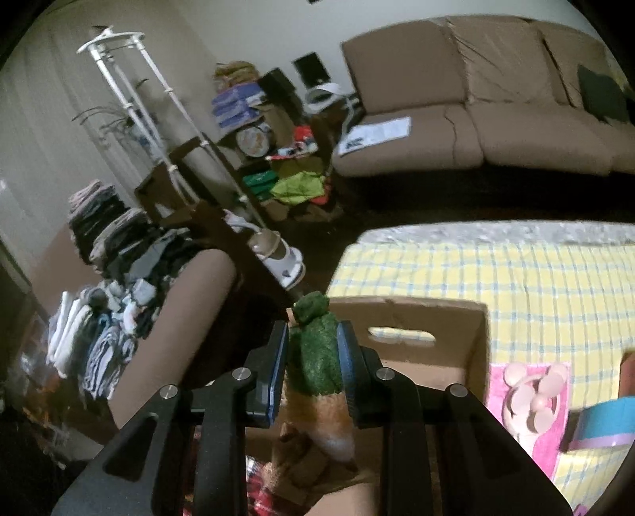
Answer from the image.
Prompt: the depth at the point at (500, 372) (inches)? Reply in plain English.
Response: The point at (500, 372) appears at a camera distance of 8.3 in.

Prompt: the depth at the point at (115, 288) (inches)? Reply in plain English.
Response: The point at (115, 288) appears at a camera distance of 25.4 in.

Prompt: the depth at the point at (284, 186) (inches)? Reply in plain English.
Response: The point at (284, 186) appears at a camera distance of 47.6 in.

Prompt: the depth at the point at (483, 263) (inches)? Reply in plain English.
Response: The point at (483, 263) appears at a camera distance of 12.8 in.

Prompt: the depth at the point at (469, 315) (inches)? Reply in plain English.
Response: The point at (469, 315) appears at a camera distance of 6.8 in.

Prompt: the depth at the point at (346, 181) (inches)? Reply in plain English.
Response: The point at (346, 181) appears at a camera distance of 39.8 in.

